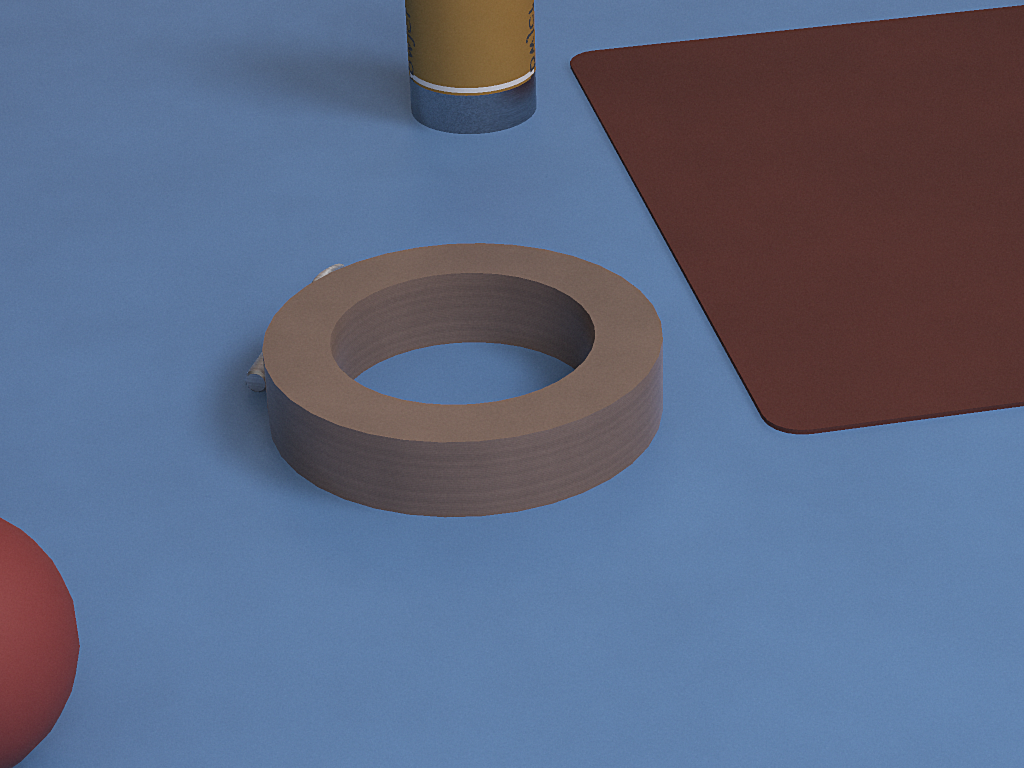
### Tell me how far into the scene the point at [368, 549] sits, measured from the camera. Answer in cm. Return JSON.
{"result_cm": 64.6}

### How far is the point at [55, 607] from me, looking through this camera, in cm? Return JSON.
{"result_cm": 54.9}

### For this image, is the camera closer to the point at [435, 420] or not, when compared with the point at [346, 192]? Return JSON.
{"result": true}

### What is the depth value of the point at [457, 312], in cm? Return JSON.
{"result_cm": 73.4}

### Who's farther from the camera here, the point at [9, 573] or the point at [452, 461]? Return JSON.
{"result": "point at [452, 461]"}

